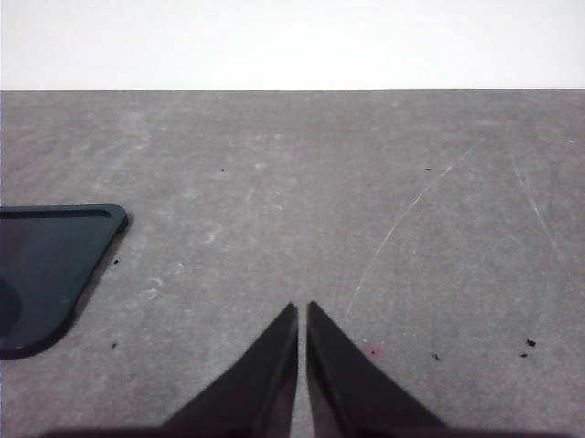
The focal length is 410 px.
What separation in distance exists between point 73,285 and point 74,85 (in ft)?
1.707

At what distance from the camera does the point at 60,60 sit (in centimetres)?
65.9

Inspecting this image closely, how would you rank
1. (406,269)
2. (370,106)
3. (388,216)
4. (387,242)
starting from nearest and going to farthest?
(406,269) → (387,242) → (388,216) → (370,106)

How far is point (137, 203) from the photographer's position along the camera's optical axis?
390mm

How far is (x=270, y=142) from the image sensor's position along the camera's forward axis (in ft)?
1.655

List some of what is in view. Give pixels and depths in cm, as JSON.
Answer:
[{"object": "black tray", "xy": [46, 275], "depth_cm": 30.1}]

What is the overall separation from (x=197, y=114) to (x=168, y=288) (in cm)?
35.6

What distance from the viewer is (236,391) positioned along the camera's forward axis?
0.076 m

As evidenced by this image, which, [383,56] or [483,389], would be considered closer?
[483,389]

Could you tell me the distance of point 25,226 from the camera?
353 millimetres

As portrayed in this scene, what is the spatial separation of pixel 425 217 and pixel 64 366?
11.50 inches

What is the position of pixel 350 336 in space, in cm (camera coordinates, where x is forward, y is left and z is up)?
(25.7, -3.2, -7.4)

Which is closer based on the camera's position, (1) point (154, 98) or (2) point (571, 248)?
(2) point (571, 248)

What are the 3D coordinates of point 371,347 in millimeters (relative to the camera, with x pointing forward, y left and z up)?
(250, -43, -79)

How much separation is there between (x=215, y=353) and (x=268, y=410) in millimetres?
184

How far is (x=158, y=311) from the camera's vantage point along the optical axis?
0.906 ft

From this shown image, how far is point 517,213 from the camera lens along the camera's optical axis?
14.62 inches

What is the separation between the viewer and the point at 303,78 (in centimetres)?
66.7
